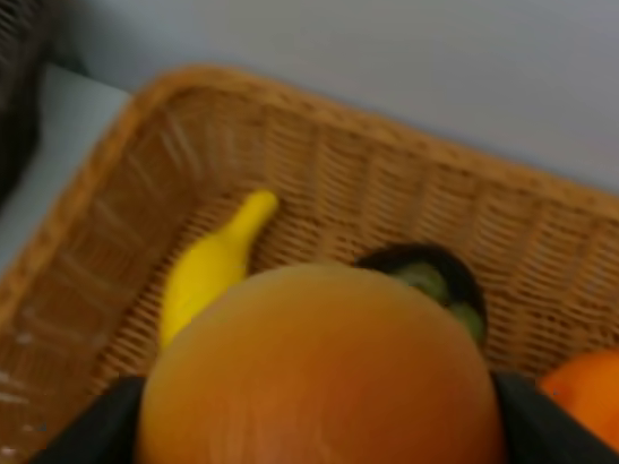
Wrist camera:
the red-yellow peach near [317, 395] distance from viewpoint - 8 centimetres
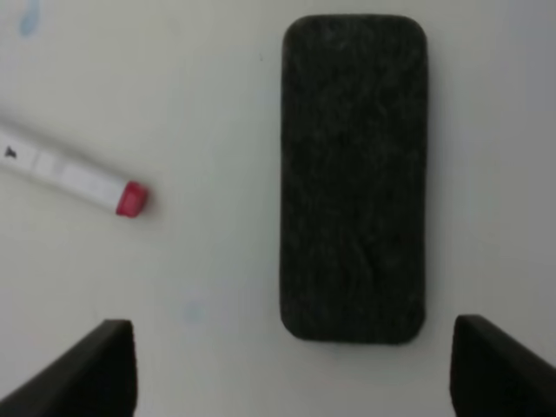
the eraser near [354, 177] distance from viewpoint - 18 centimetres
